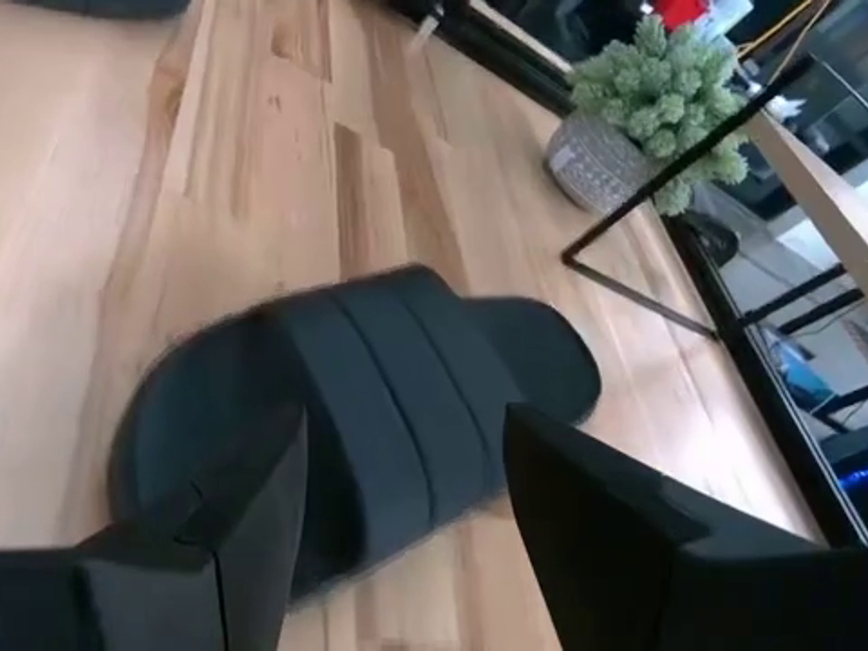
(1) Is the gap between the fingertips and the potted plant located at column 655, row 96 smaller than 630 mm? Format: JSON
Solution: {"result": true}
